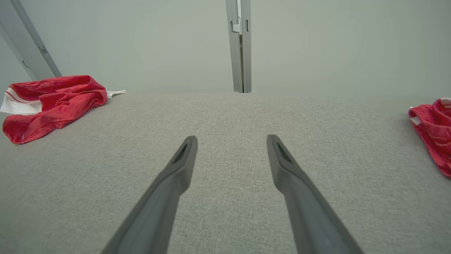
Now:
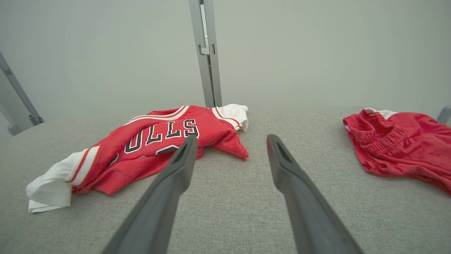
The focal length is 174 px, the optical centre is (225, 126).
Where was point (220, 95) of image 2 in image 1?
[249, 79]
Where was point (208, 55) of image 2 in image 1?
[240, 34]
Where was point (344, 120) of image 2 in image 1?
[412, 111]
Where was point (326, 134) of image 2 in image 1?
[388, 127]
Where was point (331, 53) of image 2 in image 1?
[384, 32]
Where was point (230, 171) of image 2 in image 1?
hidden
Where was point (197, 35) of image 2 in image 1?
[230, 10]
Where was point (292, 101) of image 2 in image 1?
[331, 87]
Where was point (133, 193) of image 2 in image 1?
hidden
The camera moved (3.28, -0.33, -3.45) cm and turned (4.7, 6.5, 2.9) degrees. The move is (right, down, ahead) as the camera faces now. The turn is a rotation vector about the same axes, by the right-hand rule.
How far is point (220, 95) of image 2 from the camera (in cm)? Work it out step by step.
Same point in image 1: (249, 79)
Lens distortion: small
With the camera's turn undone = (249, 79) rotated by (-4.7, -6.5, -2.9) degrees = (227, 94)
Shift in x = 227 − 220 = 7 px, too small to triangulate
Estimated depth ≈ 75.3 cm
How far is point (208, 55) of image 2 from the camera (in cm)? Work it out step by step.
Same point in image 1: (240, 34)
Lens distortion: small
With the camera's turn undone = (240, 34) rotated by (-4.7, -6.5, -2.9) degrees = (216, 52)
Shift in x = 216 − 208 = 8 px, too small to triangulate
Estimated depth ≈ 67.9 cm
